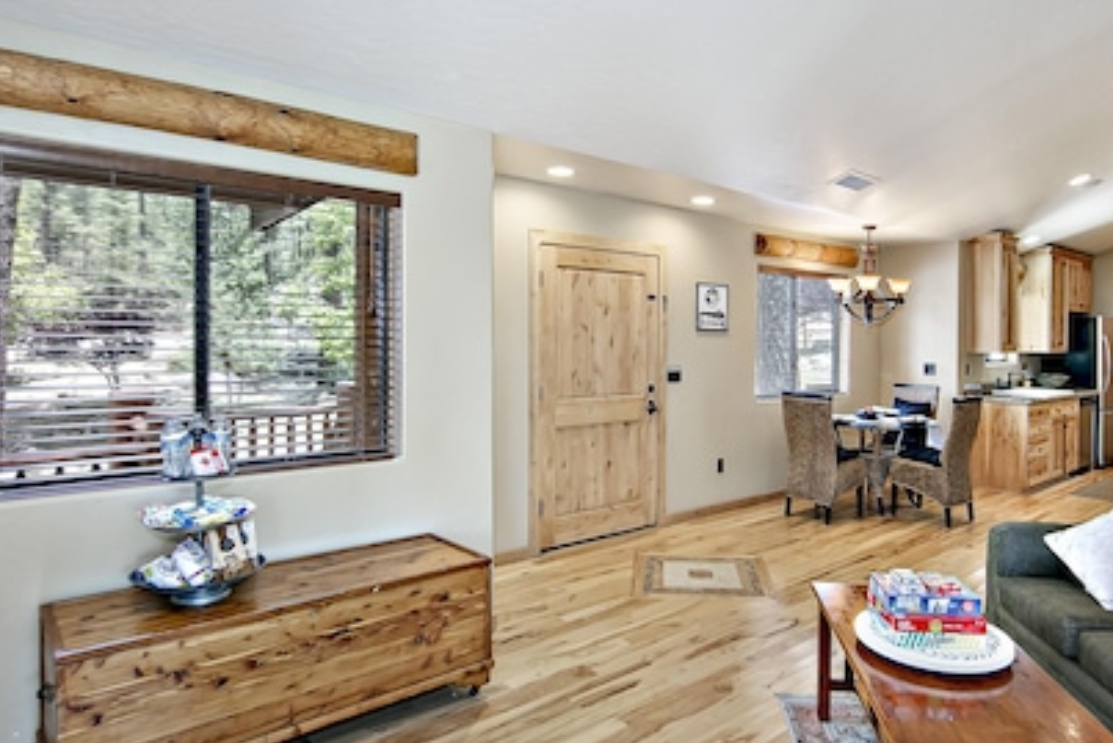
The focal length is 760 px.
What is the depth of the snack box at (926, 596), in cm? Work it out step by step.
Endpoints: (867, 600), (983, 600)
Physical size ≈ 32.3 cm
Size in pixels = 983 - 867 = 116 px
Depth = focal length * physical size / size in pixels = 760 * 32.3 / 116 = 211.6 cm
